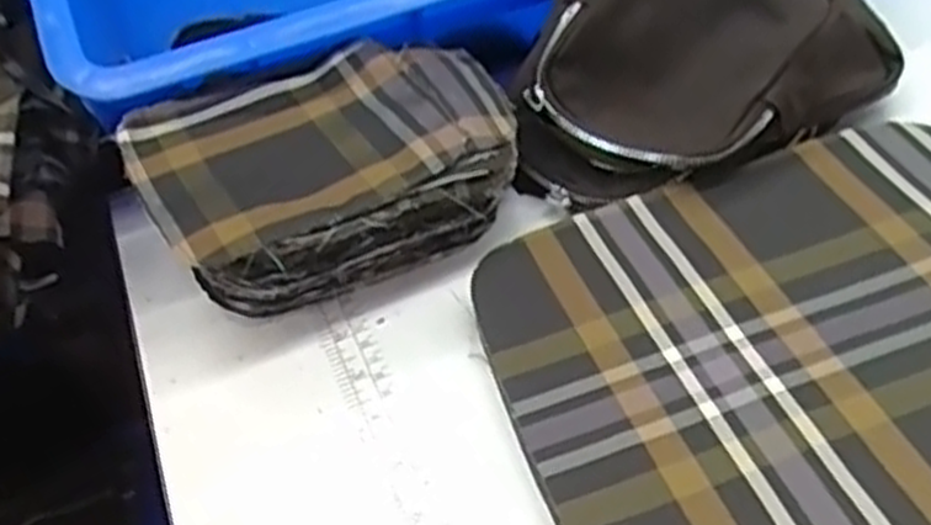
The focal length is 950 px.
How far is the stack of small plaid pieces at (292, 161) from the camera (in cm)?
46.7
